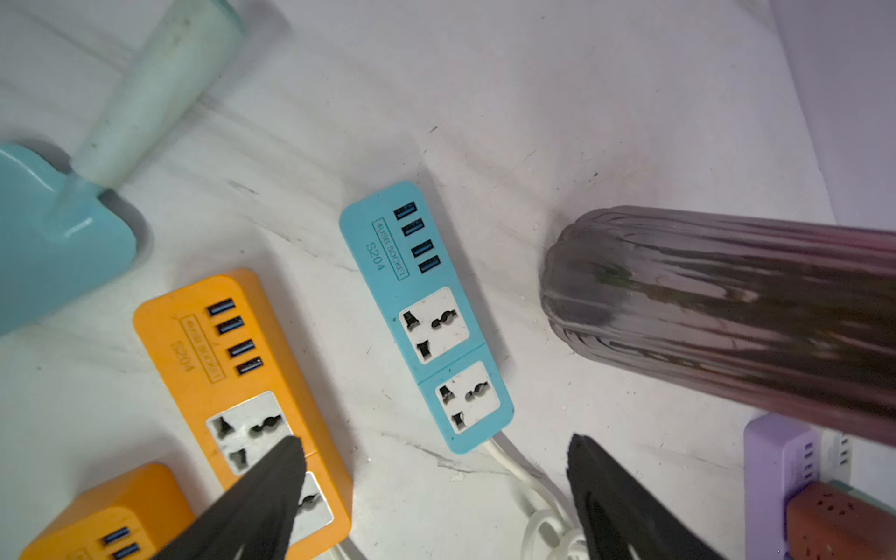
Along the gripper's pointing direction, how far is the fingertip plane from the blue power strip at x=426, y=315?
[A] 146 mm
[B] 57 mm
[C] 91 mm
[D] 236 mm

C

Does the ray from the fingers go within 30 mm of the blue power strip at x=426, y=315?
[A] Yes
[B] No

A

